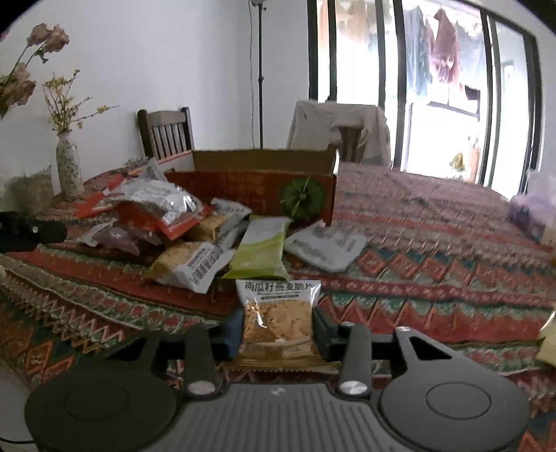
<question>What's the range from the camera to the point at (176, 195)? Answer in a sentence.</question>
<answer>The point at (176, 195) is at a depth of 25.1 centimeters.</answer>
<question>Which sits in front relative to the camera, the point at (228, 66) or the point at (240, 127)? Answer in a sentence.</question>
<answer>Out of the point at (228, 66) and the point at (240, 127), closest to the camera is the point at (228, 66).</answer>
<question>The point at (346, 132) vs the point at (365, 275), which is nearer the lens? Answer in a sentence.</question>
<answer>Between the point at (365, 275) and the point at (346, 132), the nearer to the camera turns out to be the point at (365, 275).</answer>
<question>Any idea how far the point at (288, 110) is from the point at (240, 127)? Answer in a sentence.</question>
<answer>A string stretched from the point at (288, 110) to the point at (240, 127) would measure 41.7 centimeters.</answer>
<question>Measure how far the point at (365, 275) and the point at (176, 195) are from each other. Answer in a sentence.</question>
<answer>The distance of the point at (365, 275) from the point at (176, 195) is about 20.7 centimeters.</answer>
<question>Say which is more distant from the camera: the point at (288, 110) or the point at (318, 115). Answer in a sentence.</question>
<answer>When the point at (288, 110) and the point at (318, 115) are compared by camera distance, the farther is the point at (288, 110).</answer>
